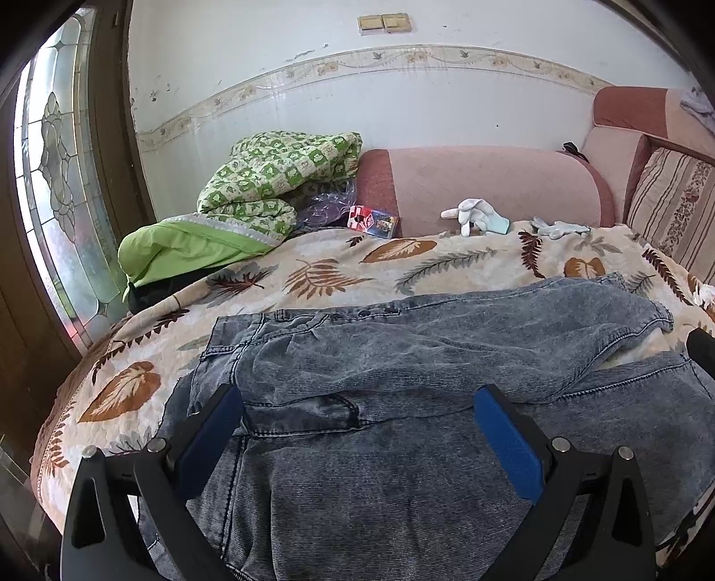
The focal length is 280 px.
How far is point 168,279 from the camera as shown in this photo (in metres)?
0.474

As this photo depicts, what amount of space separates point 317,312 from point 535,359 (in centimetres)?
25.8

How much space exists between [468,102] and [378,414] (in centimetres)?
97.2

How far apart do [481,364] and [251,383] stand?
19.0 centimetres

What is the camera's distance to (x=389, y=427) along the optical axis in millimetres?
196

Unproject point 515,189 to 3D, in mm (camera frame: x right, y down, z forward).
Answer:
(401, -299, 561)

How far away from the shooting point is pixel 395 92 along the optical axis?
2.253ft

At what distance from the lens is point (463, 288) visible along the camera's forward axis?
1.241 feet

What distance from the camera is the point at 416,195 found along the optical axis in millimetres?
600

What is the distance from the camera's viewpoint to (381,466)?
160mm

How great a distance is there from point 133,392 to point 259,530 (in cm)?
27.9

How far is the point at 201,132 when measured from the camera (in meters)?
0.774

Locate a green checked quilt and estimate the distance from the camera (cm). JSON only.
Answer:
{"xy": [273, 188], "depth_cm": 57.0}

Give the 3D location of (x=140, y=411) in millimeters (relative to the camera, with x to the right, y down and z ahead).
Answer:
(-258, 124, 234)

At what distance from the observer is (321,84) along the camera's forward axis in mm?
685

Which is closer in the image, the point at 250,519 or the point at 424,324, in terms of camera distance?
the point at 250,519

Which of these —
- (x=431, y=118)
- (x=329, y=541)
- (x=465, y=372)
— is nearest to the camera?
(x=329, y=541)

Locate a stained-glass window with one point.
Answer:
[58,201]

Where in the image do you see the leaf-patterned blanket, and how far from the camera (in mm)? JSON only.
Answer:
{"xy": [358, 273], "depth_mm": 466}

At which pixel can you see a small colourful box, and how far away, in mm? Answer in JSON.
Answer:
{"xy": [376, 221], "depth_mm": 621}

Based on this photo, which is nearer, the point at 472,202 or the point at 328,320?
the point at 328,320
